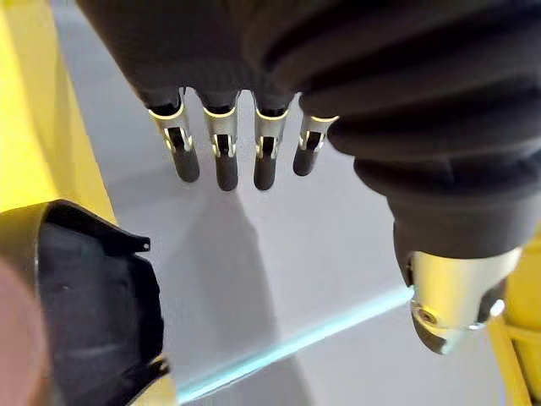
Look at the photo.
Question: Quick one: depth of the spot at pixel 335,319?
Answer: 775 millimeters

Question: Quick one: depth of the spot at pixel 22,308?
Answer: 123 millimeters

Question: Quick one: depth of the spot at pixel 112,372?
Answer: 174 millimeters

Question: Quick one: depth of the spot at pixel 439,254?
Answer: 105 millimeters

